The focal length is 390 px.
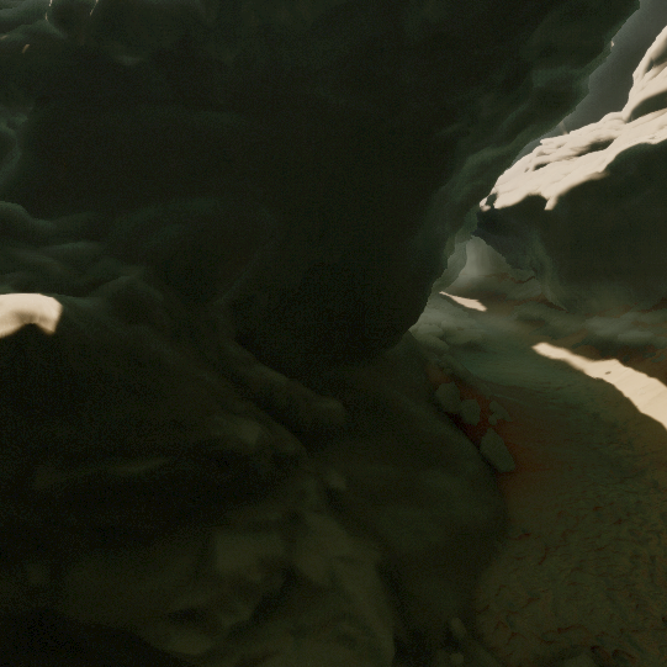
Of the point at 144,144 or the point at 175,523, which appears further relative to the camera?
the point at 144,144

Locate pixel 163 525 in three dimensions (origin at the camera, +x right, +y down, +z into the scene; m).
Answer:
(-3.36, 3.79, 7.85)

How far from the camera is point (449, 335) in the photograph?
2368cm

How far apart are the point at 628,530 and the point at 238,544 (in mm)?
9879

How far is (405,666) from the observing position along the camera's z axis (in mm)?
6392

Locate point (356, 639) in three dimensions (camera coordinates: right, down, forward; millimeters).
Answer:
(390, 5071, 6620)

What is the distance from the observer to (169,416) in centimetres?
770

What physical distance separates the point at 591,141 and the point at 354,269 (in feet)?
99.3

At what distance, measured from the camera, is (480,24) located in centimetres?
1139

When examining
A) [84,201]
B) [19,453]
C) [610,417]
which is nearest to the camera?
[19,453]

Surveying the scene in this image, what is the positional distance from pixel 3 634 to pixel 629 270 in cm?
3048

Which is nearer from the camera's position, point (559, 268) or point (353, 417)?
point (353, 417)

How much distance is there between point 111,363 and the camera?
23.7ft

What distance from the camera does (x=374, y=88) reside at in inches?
478

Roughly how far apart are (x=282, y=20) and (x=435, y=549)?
1727cm

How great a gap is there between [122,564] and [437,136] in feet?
46.6

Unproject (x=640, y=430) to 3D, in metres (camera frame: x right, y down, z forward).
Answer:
(11.40, 3.61, 14.67)

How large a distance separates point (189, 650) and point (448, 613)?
16.5 ft

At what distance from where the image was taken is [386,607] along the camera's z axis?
7.14m

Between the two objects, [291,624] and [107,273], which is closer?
[291,624]

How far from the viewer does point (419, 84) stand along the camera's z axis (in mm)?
12034

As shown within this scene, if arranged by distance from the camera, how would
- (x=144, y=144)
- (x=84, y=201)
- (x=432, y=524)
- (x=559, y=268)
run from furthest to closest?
(x=559, y=268) > (x=144, y=144) > (x=84, y=201) > (x=432, y=524)

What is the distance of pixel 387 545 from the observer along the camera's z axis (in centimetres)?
897
